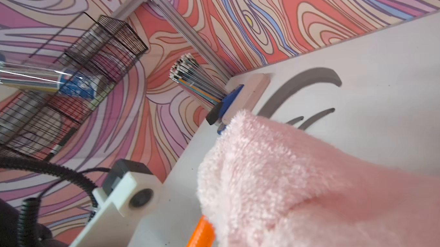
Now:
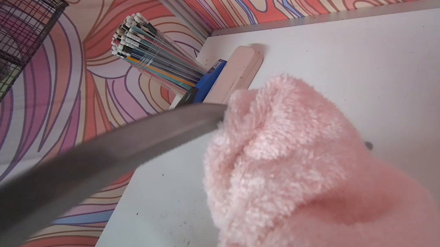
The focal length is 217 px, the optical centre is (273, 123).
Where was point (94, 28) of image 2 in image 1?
[155, 69]
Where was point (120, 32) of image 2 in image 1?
[176, 63]
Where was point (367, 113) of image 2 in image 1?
[333, 94]
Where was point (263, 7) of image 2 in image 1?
[270, 51]
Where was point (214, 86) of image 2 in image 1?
[234, 100]
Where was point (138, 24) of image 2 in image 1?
[188, 58]
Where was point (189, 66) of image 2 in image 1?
[218, 88]
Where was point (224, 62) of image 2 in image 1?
[242, 85]
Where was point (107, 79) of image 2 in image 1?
[157, 104]
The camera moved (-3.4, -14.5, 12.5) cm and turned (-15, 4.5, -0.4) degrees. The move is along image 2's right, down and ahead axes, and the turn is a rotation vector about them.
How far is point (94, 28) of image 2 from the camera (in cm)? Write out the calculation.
Same point in image 1: (155, 69)
Lens distortion: small, but non-square pixels can throw off triangulation
Depth by eye ≈ 50.5 cm
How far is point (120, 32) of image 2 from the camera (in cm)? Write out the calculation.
Same point in image 1: (176, 63)
Lens distortion: small, but non-square pixels can throw off triangulation
Depth by eye ≈ 37.1 cm
